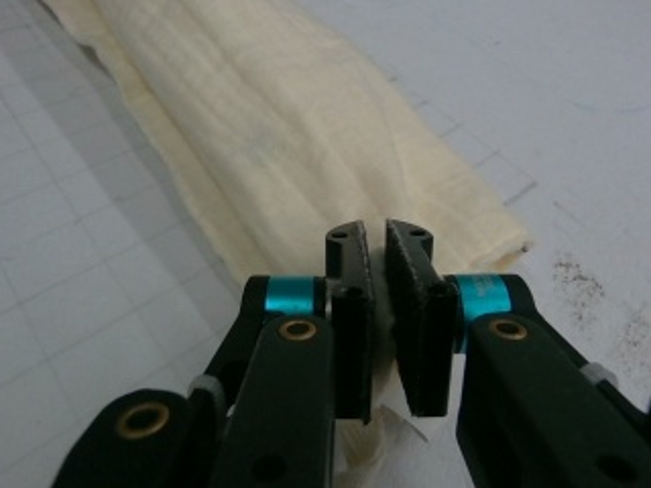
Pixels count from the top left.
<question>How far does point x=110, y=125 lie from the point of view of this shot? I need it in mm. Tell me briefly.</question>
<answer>The distance between the lens and point x=110, y=125 is 165 millimetres.</answer>
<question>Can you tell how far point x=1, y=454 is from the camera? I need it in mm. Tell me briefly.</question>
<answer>The distance between the lens and point x=1, y=454 is 100 millimetres.</answer>
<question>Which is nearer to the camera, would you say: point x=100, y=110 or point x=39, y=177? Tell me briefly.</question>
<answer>In the depth comparison of point x=100, y=110 and point x=39, y=177, the closer one is point x=39, y=177.</answer>
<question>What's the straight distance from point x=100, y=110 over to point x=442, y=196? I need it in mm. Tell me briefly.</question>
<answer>The vector from point x=100, y=110 to point x=442, y=196 has a length of 132 millimetres.</answer>
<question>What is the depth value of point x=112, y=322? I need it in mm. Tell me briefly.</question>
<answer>The z-distance from the camera to point x=112, y=322 is 121 millimetres.</answer>
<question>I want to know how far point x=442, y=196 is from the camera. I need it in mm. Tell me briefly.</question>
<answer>The estimated depth of point x=442, y=196 from the camera is 143 millimetres.</answer>
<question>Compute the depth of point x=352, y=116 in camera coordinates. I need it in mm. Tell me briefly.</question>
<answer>The depth of point x=352, y=116 is 138 millimetres.</answer>
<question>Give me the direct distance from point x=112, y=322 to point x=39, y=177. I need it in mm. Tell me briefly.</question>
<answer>Point x=39, y=177 lies at a distance from point x=112, y=322 of about 63 millimetres.</answer>
